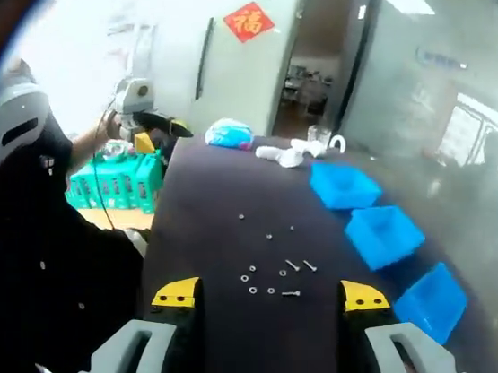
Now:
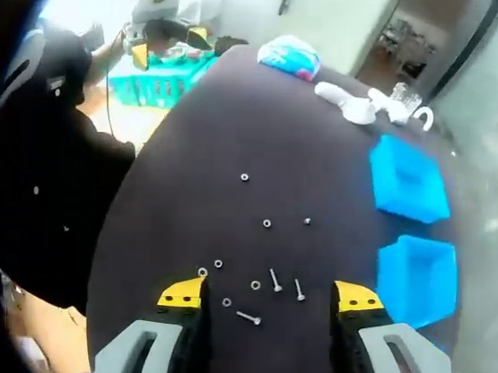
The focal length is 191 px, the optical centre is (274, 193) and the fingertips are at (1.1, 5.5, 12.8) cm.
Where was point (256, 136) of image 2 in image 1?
[233, 193]
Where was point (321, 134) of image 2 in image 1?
[273, 180]
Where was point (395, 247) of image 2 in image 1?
[353, 221]
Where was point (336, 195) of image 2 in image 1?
[300, 210]
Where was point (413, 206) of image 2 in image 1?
[352, 196]
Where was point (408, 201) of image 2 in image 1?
[347, 195]
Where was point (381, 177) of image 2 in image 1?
[323, 190]
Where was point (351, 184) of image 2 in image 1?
[305, 202]
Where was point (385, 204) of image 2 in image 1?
[333, 204]
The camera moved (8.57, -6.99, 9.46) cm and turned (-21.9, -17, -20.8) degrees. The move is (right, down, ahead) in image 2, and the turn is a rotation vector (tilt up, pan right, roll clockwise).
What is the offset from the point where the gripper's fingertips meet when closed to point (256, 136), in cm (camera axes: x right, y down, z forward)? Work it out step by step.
In image 1: (233, 193)
Lens distortion: small
With the camera's turn undone = (233, 193) rotated by (21.9, 17, 20.8) degrees = (306, 113)
Parallax in x = 306 − 256 = 50 px
Pixels from centre = 306 − 274 = 32 px
Depth = (focal length × move right − pixels from centre × move ahead) ÷ parallax = (191 × 8.57 − 32 × 9.46) ÷ 50 = (1636.87 − 302.72) ÷ 50 = 1334.15 ÷ 50 = 26.7 cm
Right of the camera ≈ -2.7 cm
Down from the camera ≈ -8.3 cm
Offset = (right, down, depth) − fingertips = (-2.7, -8.3, 26.7) − (1.1, 5.5, 12.8) = (-3.8, -13.8, 13.9) cm
Between the fingers? no
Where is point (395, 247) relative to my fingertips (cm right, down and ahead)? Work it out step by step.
In image 1: (353, 221)
Lens distortion: too large to triangulate
Depth ≈ 20.1 cm
Right of the camera ≈ 15.4 cm
Down from the camera ≈ 7.0 cm
Offset = (right, down, depth) − fingertips = (15.4, 7.0, 20.1) − (1.1, 5.5, 12.8) = (14.3, 1.5, 7.3) cm
Between the fingers? no
